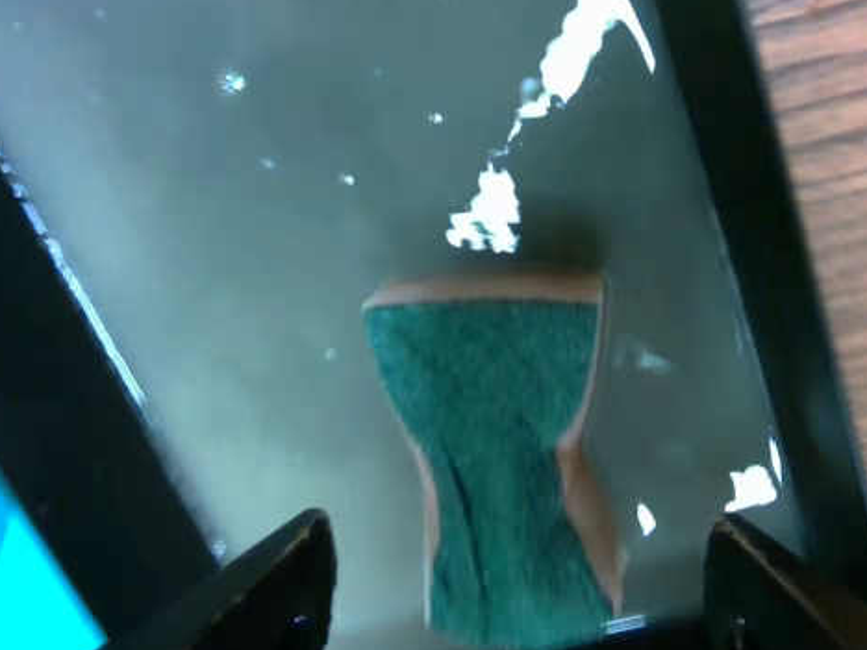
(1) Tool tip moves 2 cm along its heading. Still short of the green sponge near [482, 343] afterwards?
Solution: yes
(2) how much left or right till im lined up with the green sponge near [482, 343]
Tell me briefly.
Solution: Maybe 0.8 cm left.
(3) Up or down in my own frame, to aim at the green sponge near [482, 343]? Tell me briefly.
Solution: Should be up.
